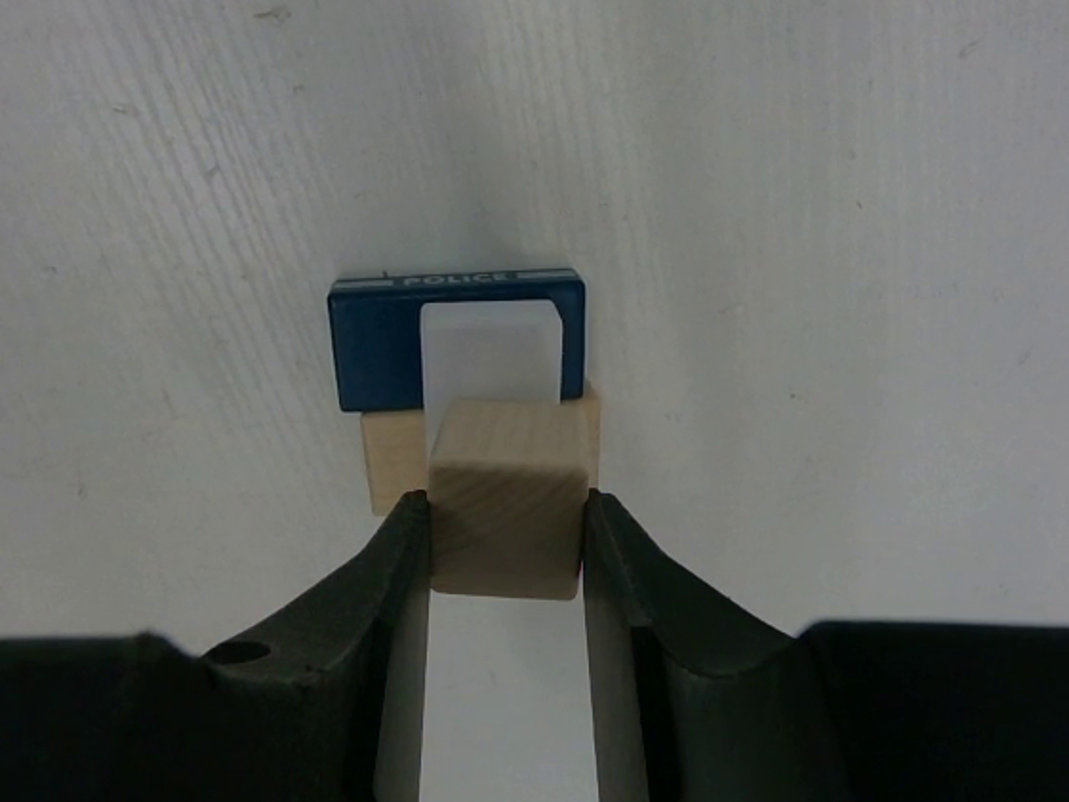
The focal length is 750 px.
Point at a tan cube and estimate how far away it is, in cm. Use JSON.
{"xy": [509, 460], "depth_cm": 13.5}
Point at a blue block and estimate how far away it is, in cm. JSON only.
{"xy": [374, 311], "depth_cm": 16.8}
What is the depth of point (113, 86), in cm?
15.5
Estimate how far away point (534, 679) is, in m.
0.241
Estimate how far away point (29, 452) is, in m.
0.187
